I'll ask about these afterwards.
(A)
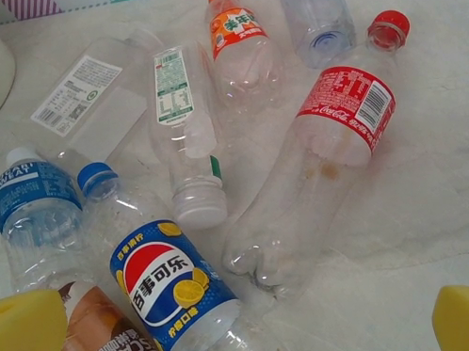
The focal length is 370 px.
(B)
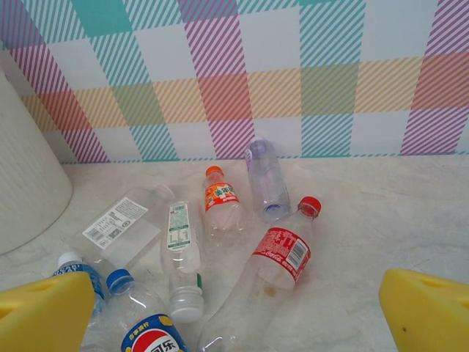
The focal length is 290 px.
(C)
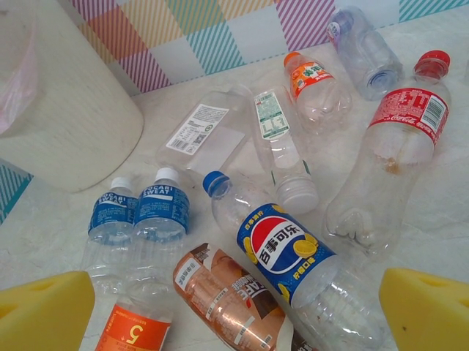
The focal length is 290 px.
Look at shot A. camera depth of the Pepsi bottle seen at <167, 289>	22.5 cm
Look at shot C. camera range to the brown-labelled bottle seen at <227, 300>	23.3 cm
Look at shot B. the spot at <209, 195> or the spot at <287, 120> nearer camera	The spot at <209, 195>
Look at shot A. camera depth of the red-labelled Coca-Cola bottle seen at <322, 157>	23.8 cm
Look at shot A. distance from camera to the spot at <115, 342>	23.1 cm
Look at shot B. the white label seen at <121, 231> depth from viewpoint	41.1 cm
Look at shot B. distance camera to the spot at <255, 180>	45.7 cm
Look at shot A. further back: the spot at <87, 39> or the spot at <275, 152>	The spot at <87, 39>
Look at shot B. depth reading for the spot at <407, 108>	46.7 cm
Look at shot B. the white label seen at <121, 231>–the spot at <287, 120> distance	33.5 cm
